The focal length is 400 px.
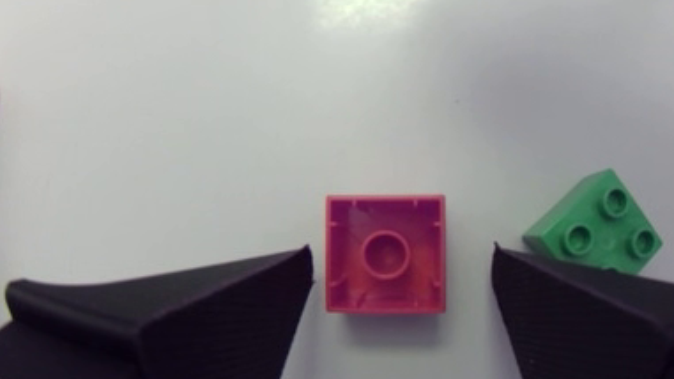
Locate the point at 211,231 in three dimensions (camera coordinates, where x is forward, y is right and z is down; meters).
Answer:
(0.137, -0.045, 0.015)

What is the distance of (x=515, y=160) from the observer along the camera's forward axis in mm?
121

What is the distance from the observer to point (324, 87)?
13.5 centimetres

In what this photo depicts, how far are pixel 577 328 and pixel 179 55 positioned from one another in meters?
0.16

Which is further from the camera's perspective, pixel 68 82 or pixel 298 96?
pixel 68 82

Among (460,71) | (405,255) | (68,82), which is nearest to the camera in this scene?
(405,255)

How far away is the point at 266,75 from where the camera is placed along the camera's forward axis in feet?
0.46

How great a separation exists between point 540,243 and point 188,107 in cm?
13.0

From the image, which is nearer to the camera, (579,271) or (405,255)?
(579,271)

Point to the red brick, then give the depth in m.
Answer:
(384, 252), 0.108 m

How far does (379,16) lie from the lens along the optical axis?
134 millimetres

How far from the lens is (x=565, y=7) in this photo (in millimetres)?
122

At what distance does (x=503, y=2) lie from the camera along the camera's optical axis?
5.00 inches

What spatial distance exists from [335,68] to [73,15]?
153 millimetres

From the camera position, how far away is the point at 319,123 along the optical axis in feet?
0.44

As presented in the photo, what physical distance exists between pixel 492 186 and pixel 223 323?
0.09m

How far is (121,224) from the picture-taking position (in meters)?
0.14

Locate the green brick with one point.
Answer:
(598, 220)

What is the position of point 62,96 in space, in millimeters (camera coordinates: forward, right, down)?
(158, -136, -40)
